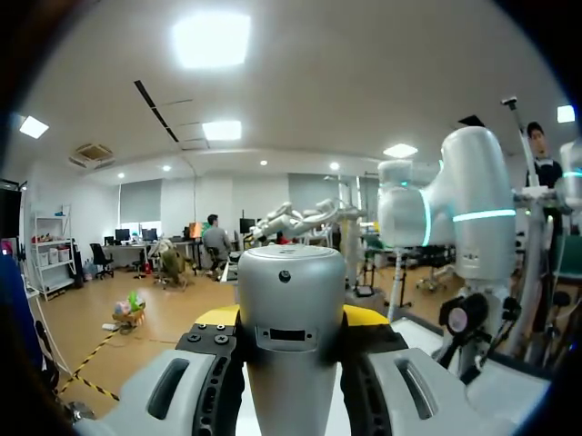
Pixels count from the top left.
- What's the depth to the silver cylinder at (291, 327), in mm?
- Around 70mm
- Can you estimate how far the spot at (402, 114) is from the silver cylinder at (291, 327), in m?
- Around 3.156m
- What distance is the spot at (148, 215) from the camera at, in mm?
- Around 4035mm
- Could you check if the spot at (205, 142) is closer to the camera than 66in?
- No
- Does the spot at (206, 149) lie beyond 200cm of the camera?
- Yes
